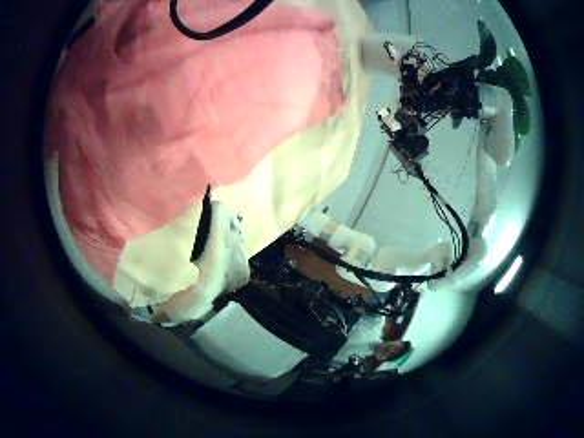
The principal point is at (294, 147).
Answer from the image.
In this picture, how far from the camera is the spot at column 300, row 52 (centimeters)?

Around 19.3 centimeters.

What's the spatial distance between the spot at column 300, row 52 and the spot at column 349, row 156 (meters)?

Around 0.560 meters.

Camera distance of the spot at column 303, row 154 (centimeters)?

Around 32.7 centimeters.

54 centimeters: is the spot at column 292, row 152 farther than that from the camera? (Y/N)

N.

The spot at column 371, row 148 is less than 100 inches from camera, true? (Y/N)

Y.

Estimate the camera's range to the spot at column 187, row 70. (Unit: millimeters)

Around 91 millimeters.

